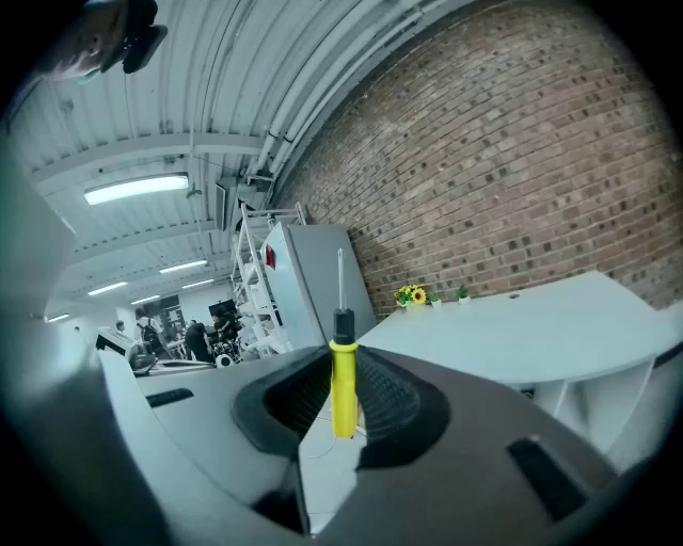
Is the spot at pixel (219, 326) or is the yellow screwdriver at (344, 379) the farther one from the camera?
The spot at pixel (219, 326).

distance the yellow screwdriver at (344, 379) and the spot at pixel (369, 193)
Approx. 1.183 metres.

Quick one: depth of the spot at pixel (387, 177)?
Approx. 0.955 metres.

Is the spot at pixel (329, 205) out past 0.6 metres from the camera? Reply YES or NO.
YES.

Work out how far the spot at pixel (437, 173) is from the camera's viewpoint.
Approx. 0.738 metres.

Quick sanity check: the spot at pixel (361, 194) more than 0.7 metres out from the camera? Reply YES or NO.
YES.

